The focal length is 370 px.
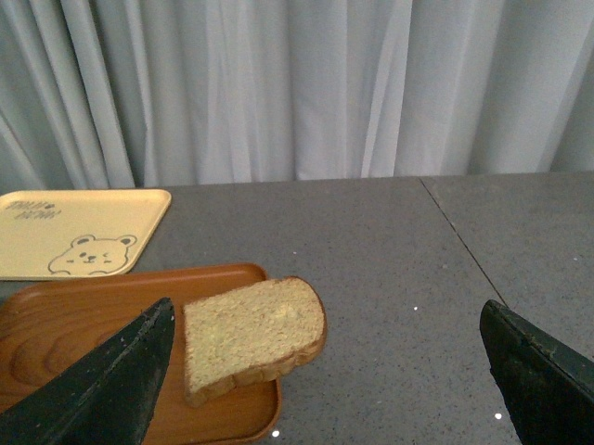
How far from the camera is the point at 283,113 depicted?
2.079 feet

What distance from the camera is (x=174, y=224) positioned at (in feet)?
1.892

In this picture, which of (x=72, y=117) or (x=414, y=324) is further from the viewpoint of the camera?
(x=72, y=117)

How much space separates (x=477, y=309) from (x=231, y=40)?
49.5 centimetres

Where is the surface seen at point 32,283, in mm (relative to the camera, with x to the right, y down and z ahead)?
(-338, 72, 468)

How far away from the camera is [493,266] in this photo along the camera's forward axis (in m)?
0.483

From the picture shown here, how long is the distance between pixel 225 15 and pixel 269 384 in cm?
48.9

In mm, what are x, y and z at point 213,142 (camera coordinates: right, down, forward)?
(-146, -147, 640)

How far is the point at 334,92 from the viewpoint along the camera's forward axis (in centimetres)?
58.0

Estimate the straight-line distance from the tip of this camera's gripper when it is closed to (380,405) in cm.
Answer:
27.3

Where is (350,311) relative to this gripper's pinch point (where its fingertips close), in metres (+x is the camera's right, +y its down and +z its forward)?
(0.053, 0.074, 0.321)

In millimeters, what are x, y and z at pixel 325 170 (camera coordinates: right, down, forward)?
(51, -104, 680)

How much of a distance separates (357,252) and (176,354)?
26.4cm

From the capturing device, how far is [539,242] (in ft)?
1.731

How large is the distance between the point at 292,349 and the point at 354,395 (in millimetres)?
70

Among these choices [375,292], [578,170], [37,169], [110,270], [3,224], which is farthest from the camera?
[578,170]

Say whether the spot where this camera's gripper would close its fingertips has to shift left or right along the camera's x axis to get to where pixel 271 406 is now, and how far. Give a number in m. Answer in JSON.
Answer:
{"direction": "left", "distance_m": 0.031}

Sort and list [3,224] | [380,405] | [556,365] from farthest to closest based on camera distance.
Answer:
[3,224] > [380,405] > [556,365]

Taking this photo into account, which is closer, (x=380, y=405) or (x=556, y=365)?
(x=556, y=365)

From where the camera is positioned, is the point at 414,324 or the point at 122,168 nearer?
the point at 414,324

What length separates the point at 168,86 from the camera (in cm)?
60.0

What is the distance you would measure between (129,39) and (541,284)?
0.666 m

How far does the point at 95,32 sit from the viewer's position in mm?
540

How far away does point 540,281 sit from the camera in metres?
0.458

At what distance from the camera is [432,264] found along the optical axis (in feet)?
1.598

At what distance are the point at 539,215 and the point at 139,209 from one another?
2.133 ft

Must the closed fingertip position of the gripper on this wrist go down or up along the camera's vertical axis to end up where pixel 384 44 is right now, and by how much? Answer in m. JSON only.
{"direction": "up", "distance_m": 0.289}
